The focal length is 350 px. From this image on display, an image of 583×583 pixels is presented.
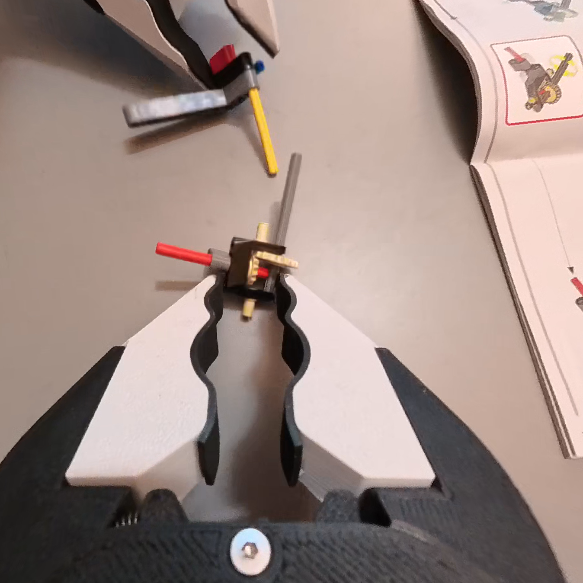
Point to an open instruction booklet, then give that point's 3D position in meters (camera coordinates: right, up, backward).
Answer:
[563, 172], at (0.128, 0.056, -0.188)

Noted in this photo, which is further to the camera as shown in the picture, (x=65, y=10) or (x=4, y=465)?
(x=65, y=10)

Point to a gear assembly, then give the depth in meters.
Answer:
(253, 260), 0.149 meters

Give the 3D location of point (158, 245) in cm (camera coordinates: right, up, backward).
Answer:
(-5.8, 1.9, -14.4)

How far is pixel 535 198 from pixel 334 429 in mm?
168

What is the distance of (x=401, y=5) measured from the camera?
8.80 inches

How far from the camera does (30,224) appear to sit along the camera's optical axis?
157mm

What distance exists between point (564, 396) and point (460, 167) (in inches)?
4.48

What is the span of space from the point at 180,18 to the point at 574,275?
0.248 metres

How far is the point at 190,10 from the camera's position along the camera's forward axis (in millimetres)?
210

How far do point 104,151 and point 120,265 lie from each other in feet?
0.216

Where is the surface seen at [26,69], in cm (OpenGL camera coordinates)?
(-15.0, 12.5, -18.6)

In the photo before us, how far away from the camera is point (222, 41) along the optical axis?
205 millimetres

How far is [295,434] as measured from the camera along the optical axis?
0.230 ft

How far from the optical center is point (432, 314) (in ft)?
0.535

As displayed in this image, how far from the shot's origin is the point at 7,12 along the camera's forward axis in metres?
0.198

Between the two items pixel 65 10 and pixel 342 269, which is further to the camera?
pixel 65 10

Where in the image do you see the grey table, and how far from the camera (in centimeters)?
[15, 253], 15.2 centimeters

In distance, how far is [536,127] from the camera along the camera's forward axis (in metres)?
0.186

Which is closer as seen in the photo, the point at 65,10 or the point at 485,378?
the point at 485,378
